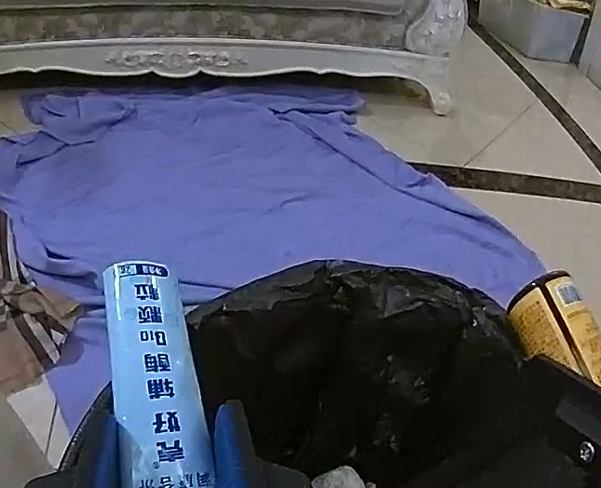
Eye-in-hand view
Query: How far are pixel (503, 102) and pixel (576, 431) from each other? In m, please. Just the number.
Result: 1.969
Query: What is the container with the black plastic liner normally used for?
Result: It is normally used for collecting rubbish.
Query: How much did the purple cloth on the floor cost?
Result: Can't tell from the photo.
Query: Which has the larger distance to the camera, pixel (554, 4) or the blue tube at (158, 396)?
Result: pixel (554, 4)
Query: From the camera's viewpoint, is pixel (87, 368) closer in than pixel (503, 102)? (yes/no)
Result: yes
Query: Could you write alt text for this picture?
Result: A gripper holds a light blue packet with Chinese writing beside a black-lined bin, with a purple cloth spread on a tiled floor.
